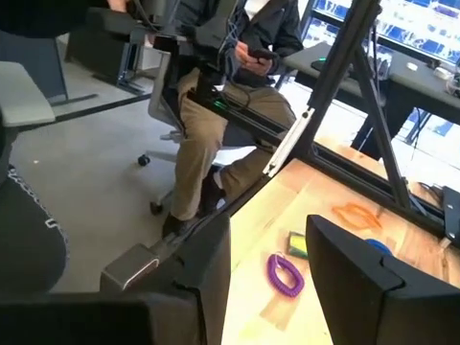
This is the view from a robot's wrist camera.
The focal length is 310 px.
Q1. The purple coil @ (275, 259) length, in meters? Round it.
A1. Approximately 0.05 m.

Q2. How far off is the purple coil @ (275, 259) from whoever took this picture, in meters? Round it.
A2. The camera is 0.39 m from the purple coil @ (275, 259).

